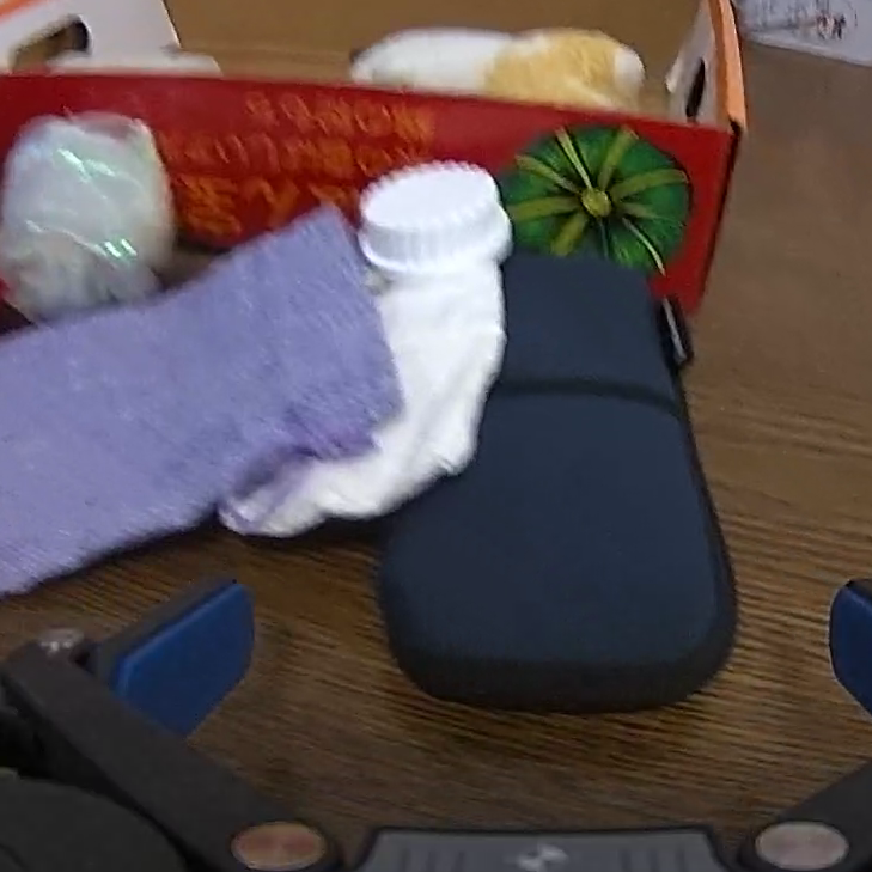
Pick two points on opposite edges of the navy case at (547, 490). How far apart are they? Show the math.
True size ~ 7.3 cm
Edges: (376, 535), (698, 452)
Apparent size = sqrt((698 - 376)**2 + (535 - 452)**2) = 333 px
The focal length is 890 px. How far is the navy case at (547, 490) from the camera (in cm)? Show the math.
Distance from the camera = focal length * true size / apparent size = 890 * 7.3 / 333 = 19.5 cm
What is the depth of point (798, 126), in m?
0.451
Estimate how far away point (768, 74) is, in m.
0.523
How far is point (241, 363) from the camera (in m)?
0.215
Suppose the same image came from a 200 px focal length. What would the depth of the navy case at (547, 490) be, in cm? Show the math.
Distance from the camera = focal length * true size / apparent size = 200 * 7.3 / 333 = 4.4 cm
